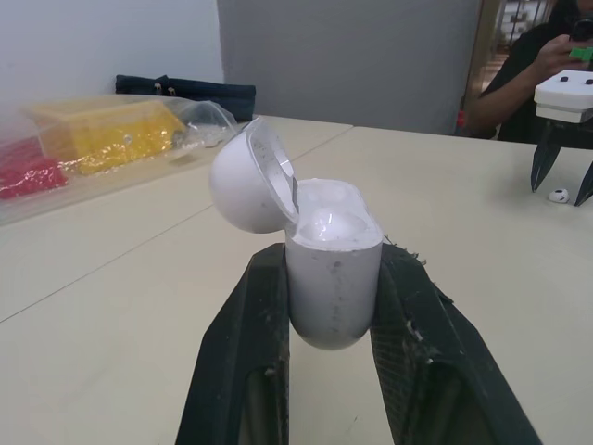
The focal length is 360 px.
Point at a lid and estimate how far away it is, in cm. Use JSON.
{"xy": [252, 173], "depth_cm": 7.4}
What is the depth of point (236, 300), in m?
0.068
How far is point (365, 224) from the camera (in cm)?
7.7
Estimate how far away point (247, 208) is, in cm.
7.7
